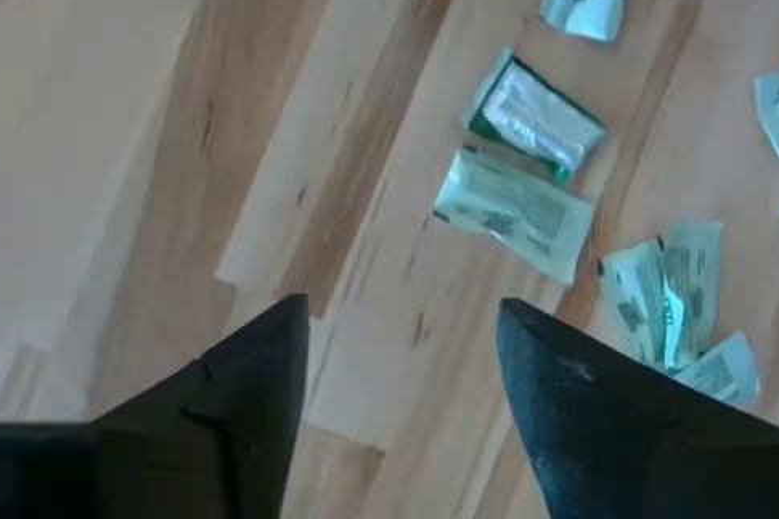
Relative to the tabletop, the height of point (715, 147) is 0 inches.
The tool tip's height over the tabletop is 4 inches.
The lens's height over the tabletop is 8 inches.
